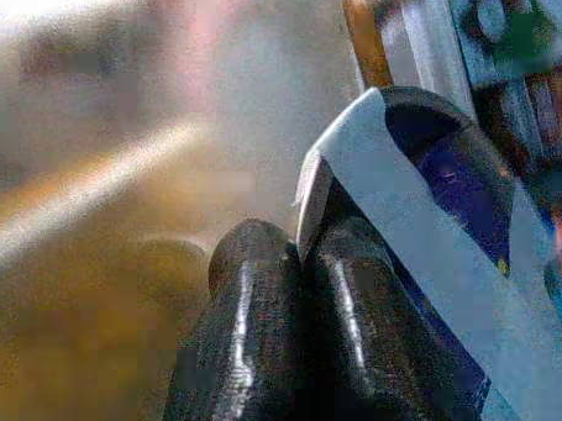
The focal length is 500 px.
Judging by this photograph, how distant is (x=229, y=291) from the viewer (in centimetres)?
6.7

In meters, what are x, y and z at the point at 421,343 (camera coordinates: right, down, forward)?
(0.017, 0.017, 0.063)

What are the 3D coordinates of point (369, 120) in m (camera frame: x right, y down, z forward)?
(0.019, -0.020, 0.109)

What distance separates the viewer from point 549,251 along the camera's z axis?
16.0 centimetres

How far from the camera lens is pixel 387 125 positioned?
0.389 ft

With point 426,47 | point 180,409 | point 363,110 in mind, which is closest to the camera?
point 180,409

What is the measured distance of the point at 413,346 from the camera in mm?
62

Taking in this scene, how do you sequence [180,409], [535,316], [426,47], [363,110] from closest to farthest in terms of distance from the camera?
[180,409] < [363,110] < [535,316] < [426,47]

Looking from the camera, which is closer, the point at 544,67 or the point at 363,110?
the point at 363,110

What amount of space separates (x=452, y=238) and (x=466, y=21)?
15.6 cm

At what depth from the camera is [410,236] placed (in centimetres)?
10.8

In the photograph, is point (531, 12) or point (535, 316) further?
point (531, 12)

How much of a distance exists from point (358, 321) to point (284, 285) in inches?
0.44

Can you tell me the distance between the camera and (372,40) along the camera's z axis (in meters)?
0.221

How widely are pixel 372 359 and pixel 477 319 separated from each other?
64 millimetres

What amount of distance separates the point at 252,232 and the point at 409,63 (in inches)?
6.39

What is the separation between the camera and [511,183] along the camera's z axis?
15.5 centimetres

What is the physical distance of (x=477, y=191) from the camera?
145 millimetres

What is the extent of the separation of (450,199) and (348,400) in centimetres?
9.1

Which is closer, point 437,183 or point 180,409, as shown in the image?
point 180,409

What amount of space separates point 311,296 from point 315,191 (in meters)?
0.024

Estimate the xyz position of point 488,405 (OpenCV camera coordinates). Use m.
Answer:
(0.044, 0.041, 0.108)

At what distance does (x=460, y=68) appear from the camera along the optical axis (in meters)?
0.216
